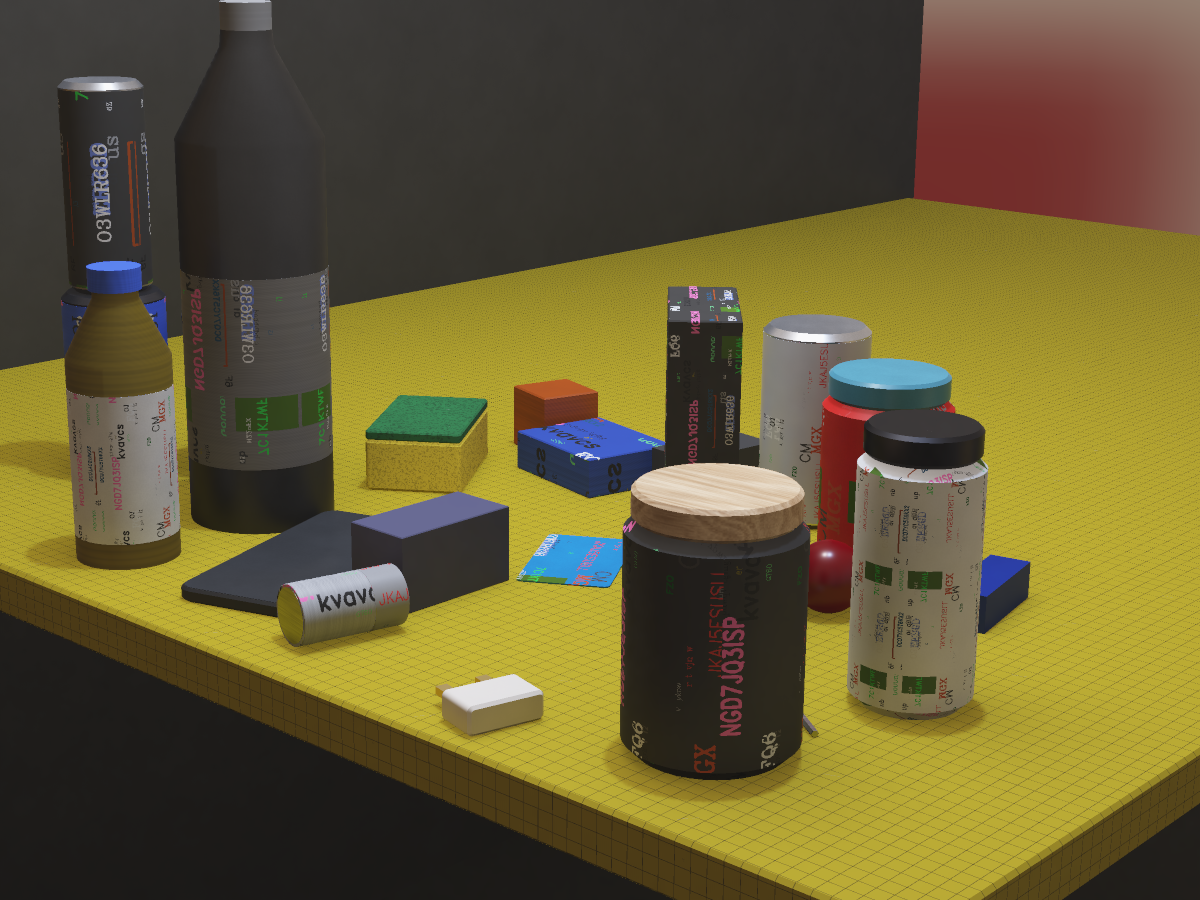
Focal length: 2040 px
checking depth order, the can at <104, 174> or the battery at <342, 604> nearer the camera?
The battery

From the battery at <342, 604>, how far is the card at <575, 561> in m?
0.18m

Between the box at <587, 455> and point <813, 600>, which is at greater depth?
The box at <587, 455>

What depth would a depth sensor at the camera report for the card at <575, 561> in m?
1.18m

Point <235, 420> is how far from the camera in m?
1.21m

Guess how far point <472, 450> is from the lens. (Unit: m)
1.34m

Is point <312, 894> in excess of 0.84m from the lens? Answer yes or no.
Yes

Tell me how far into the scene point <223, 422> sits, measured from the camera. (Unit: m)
1.21m

